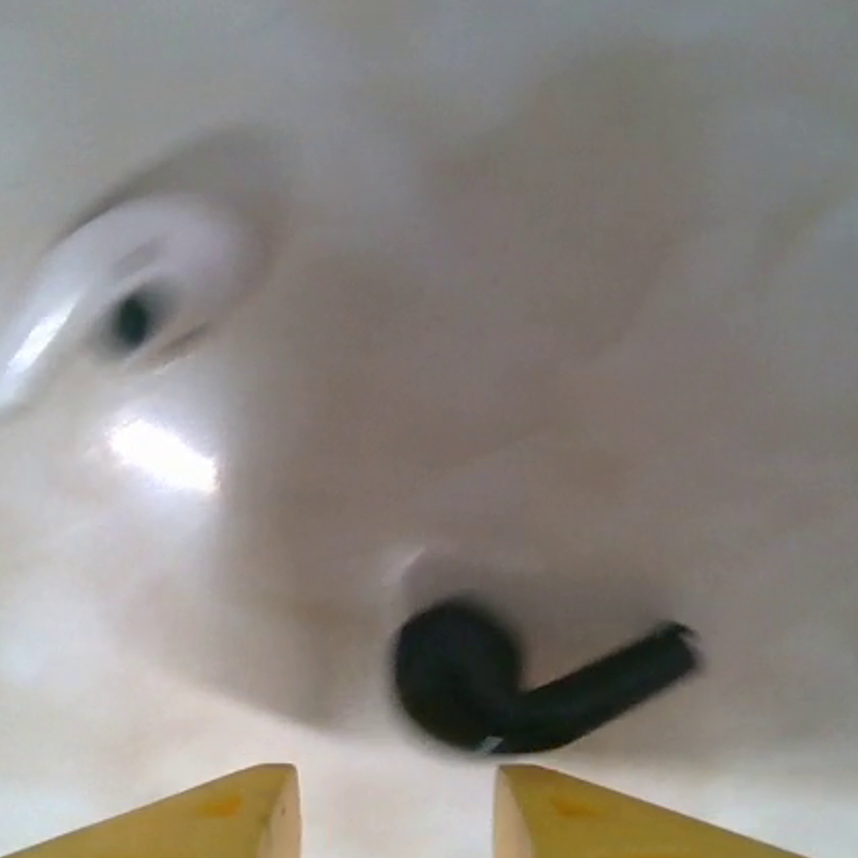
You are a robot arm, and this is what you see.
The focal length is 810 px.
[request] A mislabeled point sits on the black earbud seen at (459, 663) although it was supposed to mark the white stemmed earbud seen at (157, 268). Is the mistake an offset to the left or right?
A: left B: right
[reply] B
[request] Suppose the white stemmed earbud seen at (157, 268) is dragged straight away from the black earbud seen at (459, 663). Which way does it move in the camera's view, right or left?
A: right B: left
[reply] B
